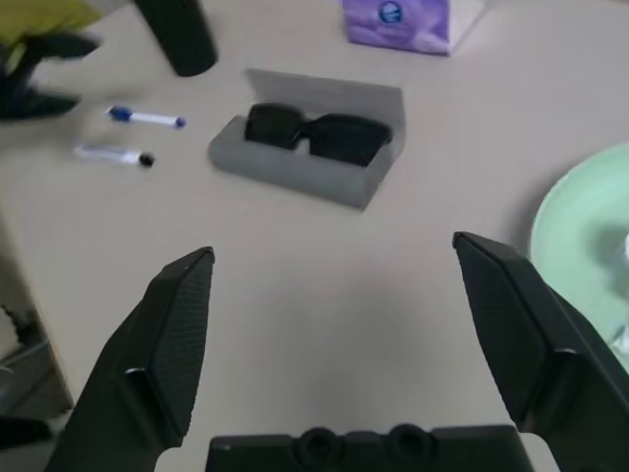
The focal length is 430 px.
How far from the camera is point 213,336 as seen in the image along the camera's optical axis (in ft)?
0.985

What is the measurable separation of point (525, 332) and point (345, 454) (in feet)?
0.152

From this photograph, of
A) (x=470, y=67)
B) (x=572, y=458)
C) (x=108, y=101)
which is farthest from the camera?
(x=108, y=101)

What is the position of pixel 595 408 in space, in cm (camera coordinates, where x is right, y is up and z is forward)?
(4.7, -2.9, 7.2)

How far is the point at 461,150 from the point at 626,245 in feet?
0.460

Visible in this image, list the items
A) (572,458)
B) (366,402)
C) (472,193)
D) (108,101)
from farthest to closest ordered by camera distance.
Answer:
(108,101) → (472,193) → (366,402) → (572,458)

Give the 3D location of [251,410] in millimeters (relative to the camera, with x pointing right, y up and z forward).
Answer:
(-39, -109, 264)

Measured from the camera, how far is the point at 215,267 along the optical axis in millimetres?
337

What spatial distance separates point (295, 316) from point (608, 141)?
280mm

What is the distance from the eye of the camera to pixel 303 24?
0.542 metres

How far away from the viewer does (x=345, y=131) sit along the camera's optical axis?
0.359m

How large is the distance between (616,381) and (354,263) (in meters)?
0.247

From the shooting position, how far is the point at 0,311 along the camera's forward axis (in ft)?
3.900

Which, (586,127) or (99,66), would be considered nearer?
(586,127)

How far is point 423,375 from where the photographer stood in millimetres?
258

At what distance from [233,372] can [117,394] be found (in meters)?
0.216

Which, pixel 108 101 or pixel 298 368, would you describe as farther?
pixel 108 101

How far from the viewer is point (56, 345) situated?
321mm

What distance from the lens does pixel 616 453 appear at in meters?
0.067

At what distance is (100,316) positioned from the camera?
330 mm

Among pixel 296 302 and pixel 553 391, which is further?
pixel 296 302

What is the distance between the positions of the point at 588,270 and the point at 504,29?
303mm

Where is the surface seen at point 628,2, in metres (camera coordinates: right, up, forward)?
(0.319, 0.237, 0.439)
